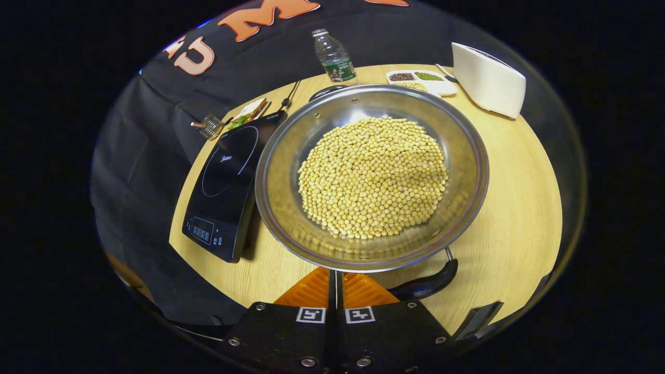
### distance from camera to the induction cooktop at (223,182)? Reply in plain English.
Relative to the camera, the induction cooktop at (223,182) sits at a depth of 10.8 inches.

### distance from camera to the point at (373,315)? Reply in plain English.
Relative to the camera, the point at (373,315) sits at a depth of 2.4 inches.

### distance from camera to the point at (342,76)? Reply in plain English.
Relative to the camera, the point at (342,76) sits at a depth of 10.6 inches.

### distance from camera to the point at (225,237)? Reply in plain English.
Relative to the camera, the point at (225,237) sits at a depth of 8.7 inches.

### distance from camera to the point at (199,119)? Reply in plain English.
Relative to the camera, the point at (199,119) sits at a depth of 28.6 inches.

